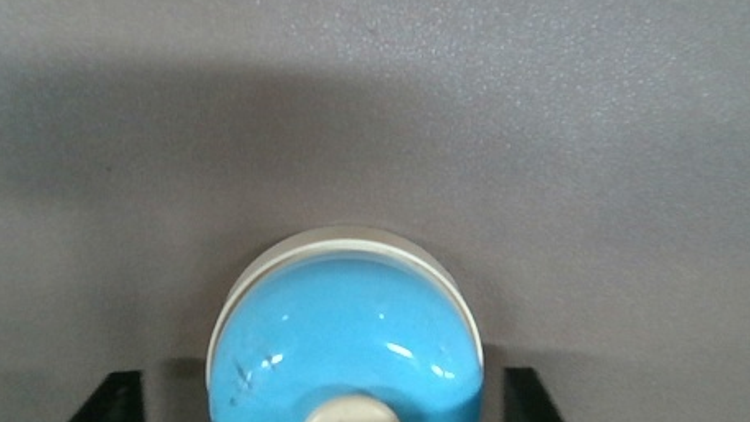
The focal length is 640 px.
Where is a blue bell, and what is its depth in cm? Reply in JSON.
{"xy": [342, 414], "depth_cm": 11.3}
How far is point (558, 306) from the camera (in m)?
0.156
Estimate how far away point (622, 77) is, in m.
0.151
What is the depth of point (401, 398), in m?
0.119
